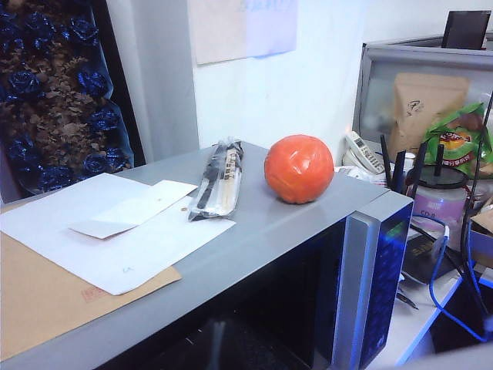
Measured across, the orange comes to 2.9 inches.
From the viewpoint of this photo, the brown envelope is 10.0 inches away.
Of the plastic-wrapped packet and the orange, the one farther from the camera is the plastic-wrapped packet.
Going straight from the plastic-wrapped packet near (217, 177) to the orange near (300, 168) covers 4.7 inches.
